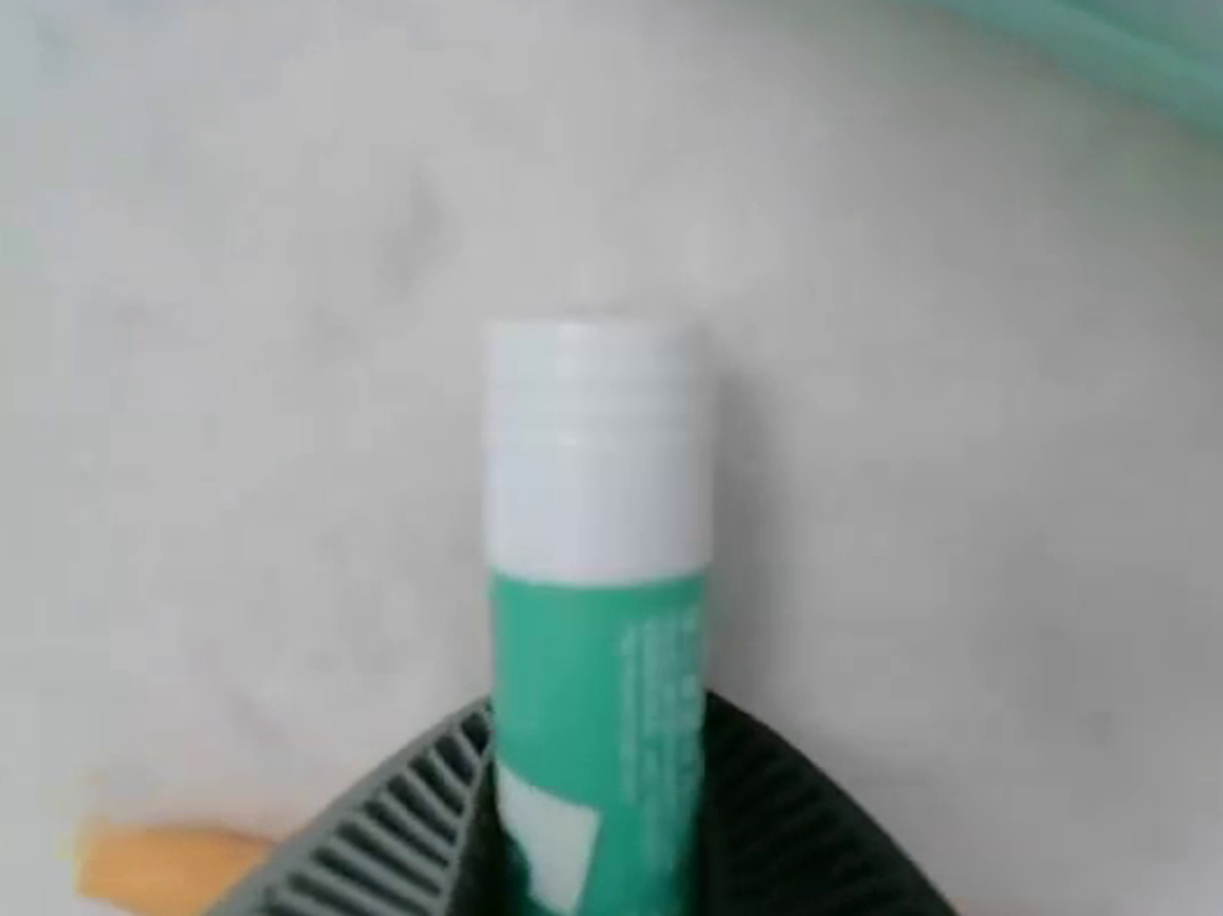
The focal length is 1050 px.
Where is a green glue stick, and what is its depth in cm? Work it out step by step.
Location: (596, 403)
Endpoints: (494, 700), (703, 700)
Size in pixels = 703 - 494 = 209 px
Actual size ≈ 2.1 cm
Depth = focal length × actual size / size in pixels = 1050 × 2.1 / 209 = 10.6 cm
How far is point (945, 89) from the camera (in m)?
0.107
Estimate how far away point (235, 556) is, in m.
0.132
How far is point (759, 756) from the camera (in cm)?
11.4
